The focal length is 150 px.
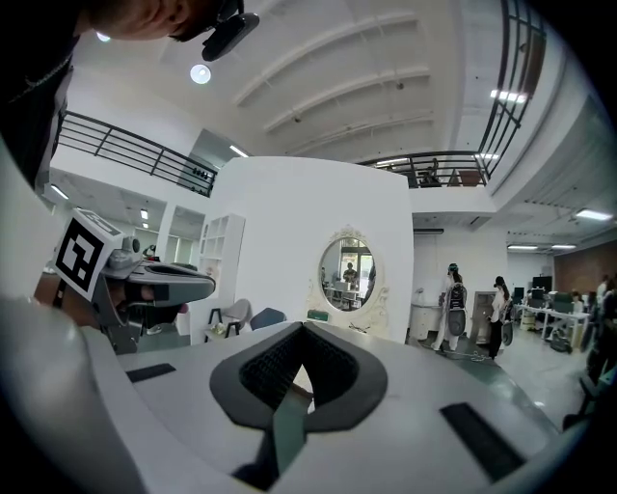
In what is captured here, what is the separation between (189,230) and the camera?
3.491 meters

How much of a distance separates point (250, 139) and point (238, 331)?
547.4cm

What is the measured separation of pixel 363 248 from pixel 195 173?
449.9cm

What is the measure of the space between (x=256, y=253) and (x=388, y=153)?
5.632m

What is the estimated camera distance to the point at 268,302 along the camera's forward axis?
1.477m

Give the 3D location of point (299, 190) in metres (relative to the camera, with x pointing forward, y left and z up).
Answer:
(1.516, 0.086, 0.644)

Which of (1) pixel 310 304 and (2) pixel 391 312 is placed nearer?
(2) pixel 391 312

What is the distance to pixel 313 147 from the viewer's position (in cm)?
469.7

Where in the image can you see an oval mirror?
(348, 272)

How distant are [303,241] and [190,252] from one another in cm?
406.1

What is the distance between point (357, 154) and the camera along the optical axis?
15.109ft

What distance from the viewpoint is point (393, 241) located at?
3.102 ft

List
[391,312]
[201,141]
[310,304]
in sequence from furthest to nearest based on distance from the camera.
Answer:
[201,141] > [310,304] > [391,312]

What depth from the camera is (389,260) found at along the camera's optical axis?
0.939m

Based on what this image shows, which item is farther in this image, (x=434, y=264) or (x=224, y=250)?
(x=434, y=264)

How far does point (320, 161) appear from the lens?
1439 mm

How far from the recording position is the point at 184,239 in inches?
137.18

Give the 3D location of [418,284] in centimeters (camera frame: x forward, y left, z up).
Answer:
(273.9, -249.4, -77.1)
